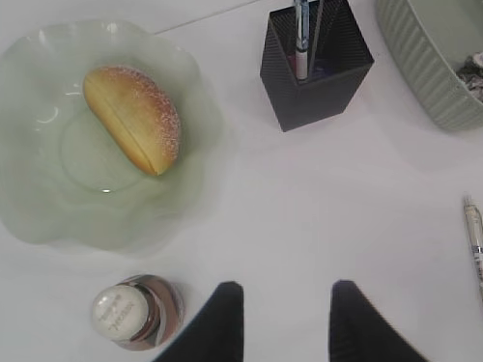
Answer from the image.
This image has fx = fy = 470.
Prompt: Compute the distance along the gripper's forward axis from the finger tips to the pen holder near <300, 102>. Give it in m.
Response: 0.324 m

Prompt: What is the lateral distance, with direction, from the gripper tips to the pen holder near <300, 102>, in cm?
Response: right 1.5 cm

